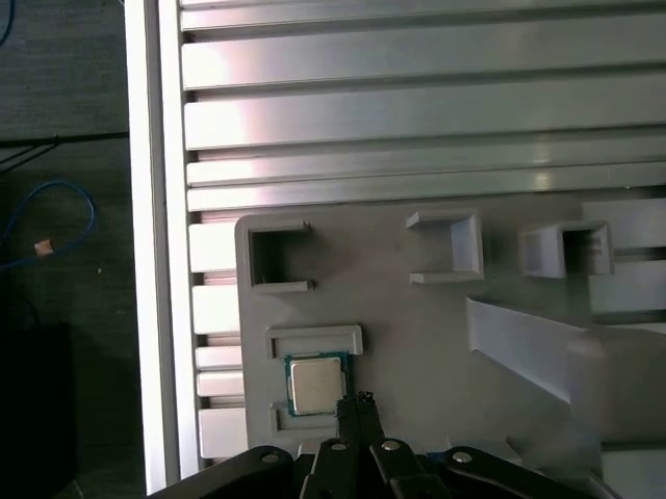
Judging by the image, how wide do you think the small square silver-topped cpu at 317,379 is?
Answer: 34 mm.
